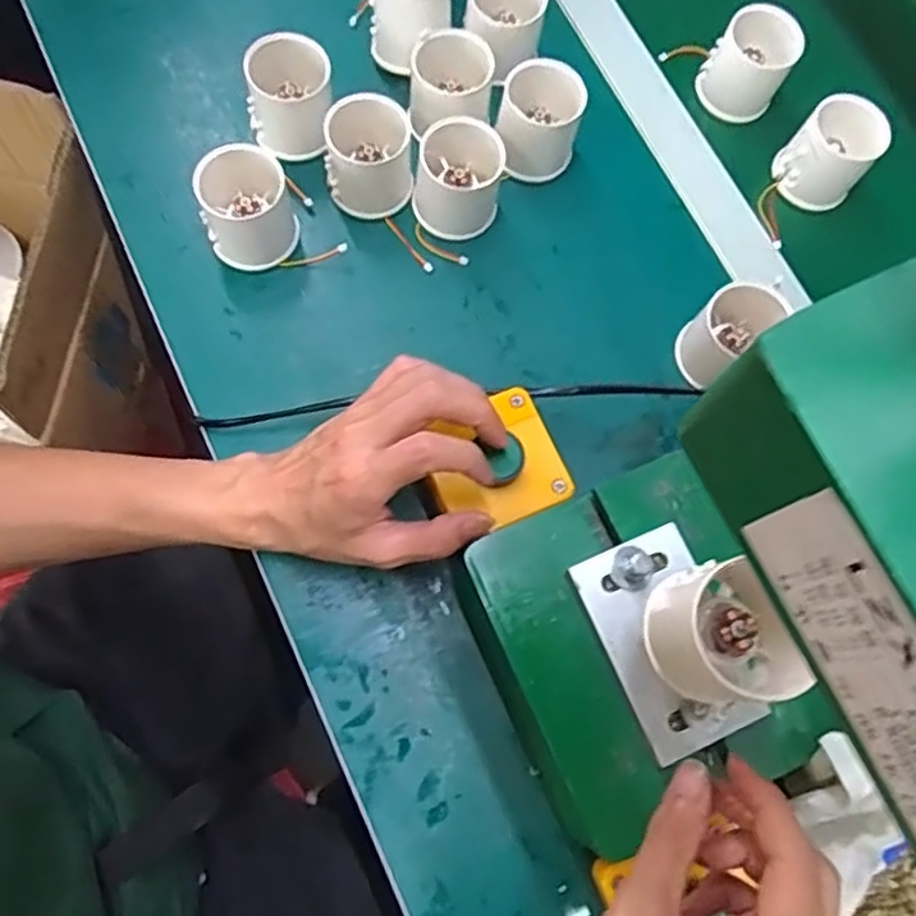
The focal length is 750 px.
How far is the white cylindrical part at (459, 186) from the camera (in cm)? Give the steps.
Endpoints: (457, 116), (457, 242)
Actual size ≈ 8.0 cm
Apparent size = 242 - 116 = 126 px
Depth = focal length * actual size / apparent size = 750 * 8.0 / 126 = 47.6 cm
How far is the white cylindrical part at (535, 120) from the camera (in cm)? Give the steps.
Endpoints: (541, 57), (541, 183)
Actual size ≈ 8.3 cm
Apparent size = 183 - 57 = 126 px
Depth = focal length * actual size / apparent size = 750 * 8.3 / 126 = 49.4 cm
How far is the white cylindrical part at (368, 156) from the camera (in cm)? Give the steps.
Endpoints: (369, 92), (369, 220)
Actual size ≈ 8.1 cm
Apparent size = 220 - 92 = 128 px
Depth = focal length * actual size / apparent size = 750 * 8.1 / 128 = 47.5 cm
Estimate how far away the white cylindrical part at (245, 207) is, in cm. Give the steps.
Endpoints: (226, 144), (265, 270)
Actual size ≈ 8.1 cm
Apparent size = sqrt((265 - 226)^2 + (270 - 144)^2) = 132 px
Depth = focal length * actual size / apparent size = 750 * 8.1 / 132 = 46.0 cm
